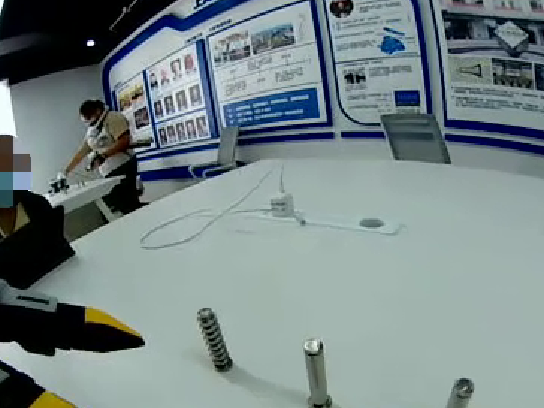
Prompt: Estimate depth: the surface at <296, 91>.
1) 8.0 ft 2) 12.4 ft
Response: 1

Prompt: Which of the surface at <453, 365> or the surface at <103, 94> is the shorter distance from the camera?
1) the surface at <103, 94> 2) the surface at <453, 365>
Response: 2

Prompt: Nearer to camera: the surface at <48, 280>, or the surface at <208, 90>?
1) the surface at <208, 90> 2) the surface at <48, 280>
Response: 2

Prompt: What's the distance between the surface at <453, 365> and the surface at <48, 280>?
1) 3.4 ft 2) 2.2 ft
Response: 2

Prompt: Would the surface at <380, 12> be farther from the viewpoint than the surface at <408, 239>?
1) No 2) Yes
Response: 2

